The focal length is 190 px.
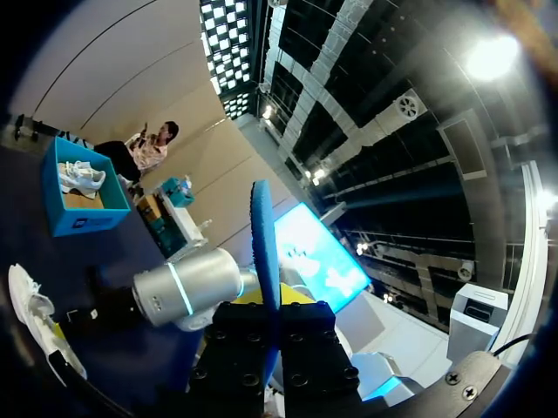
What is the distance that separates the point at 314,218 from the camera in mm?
1735

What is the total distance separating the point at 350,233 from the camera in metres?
7.087

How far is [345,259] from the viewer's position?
1.516m

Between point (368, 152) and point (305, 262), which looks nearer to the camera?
point (305, 262)

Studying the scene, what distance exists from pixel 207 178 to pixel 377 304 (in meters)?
3.324

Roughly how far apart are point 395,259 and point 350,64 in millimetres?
6280

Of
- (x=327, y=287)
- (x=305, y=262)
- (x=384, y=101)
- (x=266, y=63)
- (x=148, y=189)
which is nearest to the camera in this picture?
(x=327, y=287)

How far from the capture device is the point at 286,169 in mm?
7503

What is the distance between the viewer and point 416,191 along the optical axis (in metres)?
3.602

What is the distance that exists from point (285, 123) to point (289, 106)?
0.800m

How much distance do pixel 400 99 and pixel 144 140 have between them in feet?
14.105

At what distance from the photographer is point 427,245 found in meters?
3.963

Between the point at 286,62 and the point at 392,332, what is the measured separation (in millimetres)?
6613

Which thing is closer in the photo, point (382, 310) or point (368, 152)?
point (382, 310)

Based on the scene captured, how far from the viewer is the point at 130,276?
20.94 inches

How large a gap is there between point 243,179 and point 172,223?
1.078 metres

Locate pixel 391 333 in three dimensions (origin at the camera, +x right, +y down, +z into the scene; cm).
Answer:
(156.4, 164.9, 175.2)

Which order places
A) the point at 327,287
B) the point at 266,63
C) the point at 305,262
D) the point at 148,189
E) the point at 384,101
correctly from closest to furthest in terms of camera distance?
1. the point at 327,287
2. the point at 305,262
3. the point at 148,189
4. the point at 384,101
5. the point at 266,63

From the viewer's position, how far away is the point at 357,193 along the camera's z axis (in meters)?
5.627

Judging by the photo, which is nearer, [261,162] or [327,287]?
[327,287]

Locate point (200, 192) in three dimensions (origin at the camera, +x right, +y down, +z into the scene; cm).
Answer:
(-102.1, -27.1, 228.4)

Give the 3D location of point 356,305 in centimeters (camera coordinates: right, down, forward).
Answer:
(103.2, 120.4, 204.7)

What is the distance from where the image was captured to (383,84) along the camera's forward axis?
259.7 cm
